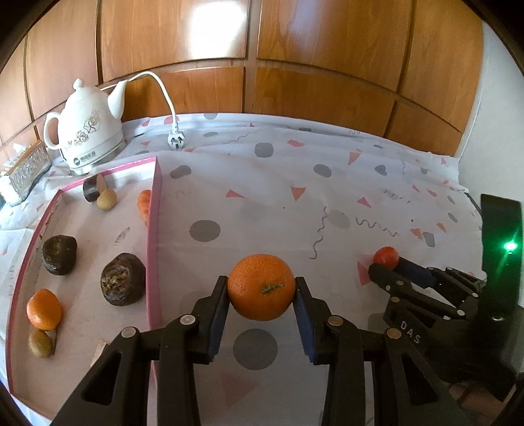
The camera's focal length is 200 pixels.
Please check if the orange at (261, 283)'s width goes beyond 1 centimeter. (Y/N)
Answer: Y.
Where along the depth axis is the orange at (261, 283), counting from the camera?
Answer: About 9.6 centimeters from the camera.
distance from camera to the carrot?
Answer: Looks like 18.7 centimeters.
